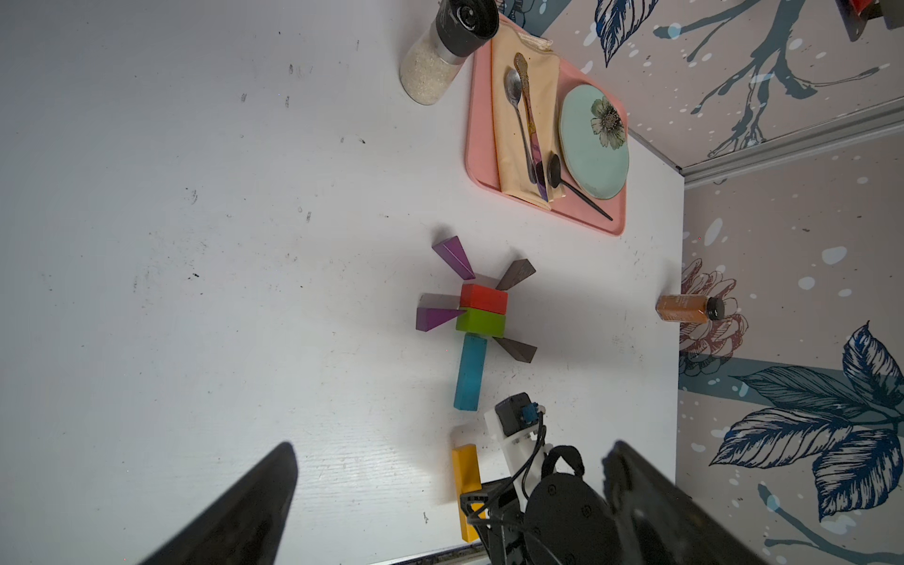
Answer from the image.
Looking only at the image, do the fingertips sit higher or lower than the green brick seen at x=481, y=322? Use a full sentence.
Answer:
In the image, the fingertips appear lower than the green brick seen at x=481, y=322.
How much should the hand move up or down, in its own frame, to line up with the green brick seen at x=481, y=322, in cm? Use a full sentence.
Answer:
The TCP, moving up or down in the tool frame to center on the green brick seen at x=481, y=322, needs to go 15.4 cm down.
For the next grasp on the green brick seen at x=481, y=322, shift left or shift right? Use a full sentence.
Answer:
For alignment with the green brick seen at x=481, y=322, the direction of travel is right.
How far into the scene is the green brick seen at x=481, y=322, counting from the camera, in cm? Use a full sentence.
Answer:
Measured from the camera, the green brick seen at x=481, y=322 is 42.1 cm away.
